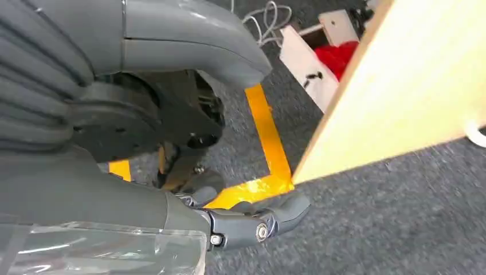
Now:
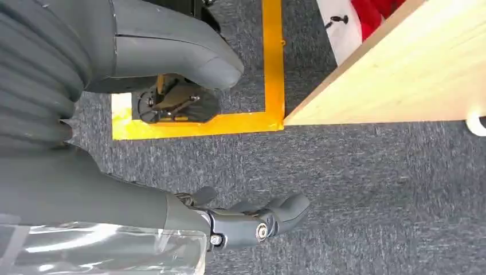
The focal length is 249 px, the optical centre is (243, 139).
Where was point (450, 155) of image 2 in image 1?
[472, 173]
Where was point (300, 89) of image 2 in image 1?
[298, 146]
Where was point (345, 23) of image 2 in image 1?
[321, 78]
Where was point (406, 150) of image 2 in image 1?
[425, 179]
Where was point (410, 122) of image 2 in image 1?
[416, 151]
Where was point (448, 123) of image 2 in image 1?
[453, 143]
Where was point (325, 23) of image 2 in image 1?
[302, 84]
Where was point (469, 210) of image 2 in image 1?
out of view
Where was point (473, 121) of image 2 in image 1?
[475, 134]
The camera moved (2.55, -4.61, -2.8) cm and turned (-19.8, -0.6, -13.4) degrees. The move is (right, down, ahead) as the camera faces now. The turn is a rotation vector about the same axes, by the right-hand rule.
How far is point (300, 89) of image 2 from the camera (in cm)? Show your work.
Match in image 1: (298, 146)
Lens distortion: small
With the camera's turn undone = (298, 146) rotated by (19.8, 0.6, 13.4) degrees = (310, 72)
Disparity in y = 72 - 89 = -17 px
Pixels from centre = 72 - 139 = -67 px
Depth = (focal length * move down - pixels from centre * move ahead) / disparity = (249 * (-4.61) - (-67) * (-2.8)) / (-17) = (-1147.89 - 187.6) / (-17) = -1335.49 / (-17) = 78.6 cm
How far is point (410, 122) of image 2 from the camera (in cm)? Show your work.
Match in image 1: (416, 151)
Lens distortion: small
With the camera's turn undone = (416, 151) rotated by (19.8, 0.6, 13.4) degrees = (425, 106)
Disparity in y = 106 - 122 = -16 px
Pixels from centre = 106 - 139 = -33 px
Depth = (focal length * move down - pixels from centre * move ahead) / disparity = (249 * (-4.61) - (-33) * (-2.8)) / (-16) = (-1147.89 - 92.4) / (-16) = -1240.29 / (-16) = 77.5 cm
